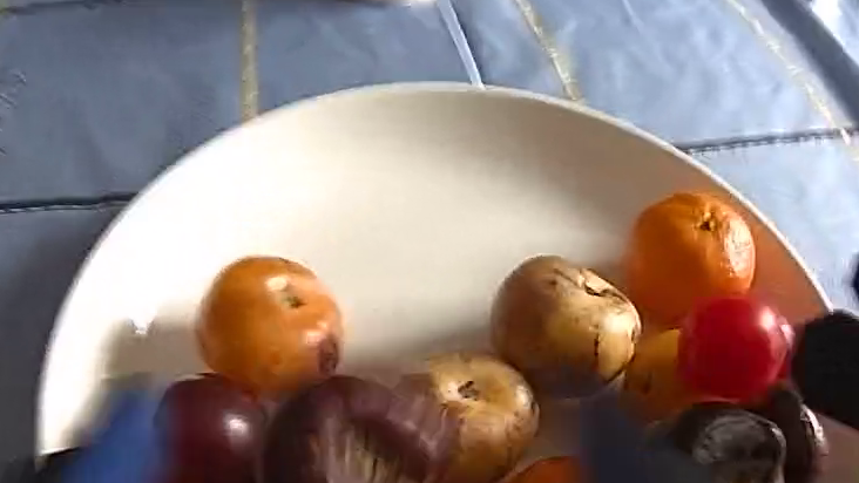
Please work out how wide the tan round fruit seen at (565, 325) is. Use millimeters. Answer in a sentence. Answer: In reality, the tan round fruit seen at (565, 325) is 44 mm wide.
How much distance separates the camera from the dark purple fruit seen at (357, 457)? Use millimeters. Answer in a sentence. Answer: The dark purple fruit seen at (357, 457) has a depth from the camera of 157 mm.
Could you estimate how far the tan round fruit seen at (565, 325) is from the camera? Use millimeters. Answer in a sentence. Answer: Looking through the camera, the tan round fruit seen at (565, 325) is about 199 mm away.
Using depth, how far is the dark purple fruit seen at (357, 457) from the tan round fruit seen at (565, 325)? Use millimeters. Answer in a sentence. Answer: The distance separating the dark purple fruit seen at (357, 457) and the tan round fruit seen at (565, 325) is roughly 76 mm.
